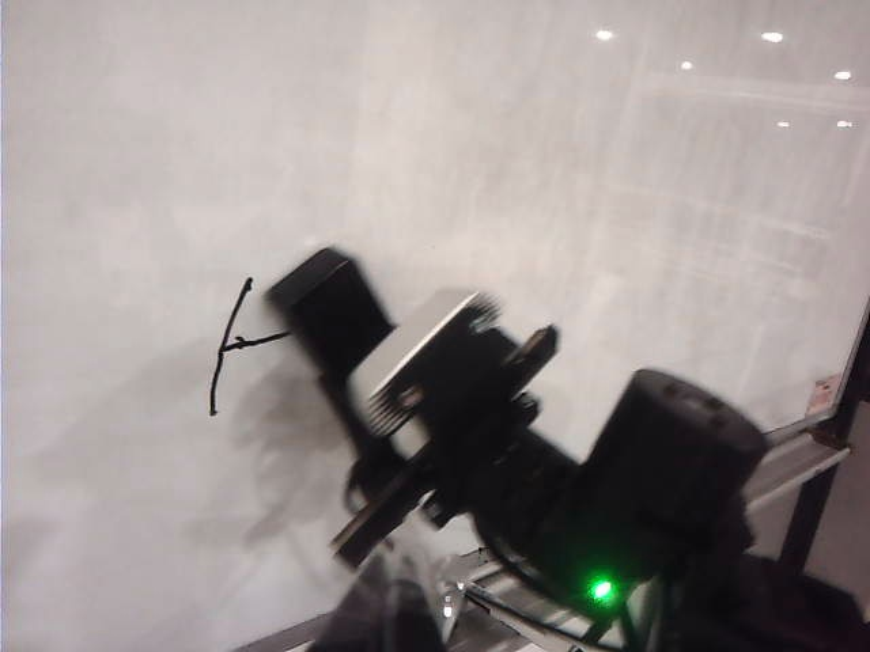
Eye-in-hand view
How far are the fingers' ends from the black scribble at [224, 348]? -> 27.3 centimeters
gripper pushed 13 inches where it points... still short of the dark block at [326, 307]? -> No
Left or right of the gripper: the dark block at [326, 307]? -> Left
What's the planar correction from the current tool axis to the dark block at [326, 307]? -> Left: 6.0 centimeters, down: 7.7 centimeters
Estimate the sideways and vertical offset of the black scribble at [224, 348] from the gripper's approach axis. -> Left: 11.5 centimeters, down: 9.6 centimeters
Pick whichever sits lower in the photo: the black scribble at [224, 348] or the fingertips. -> The fingertips
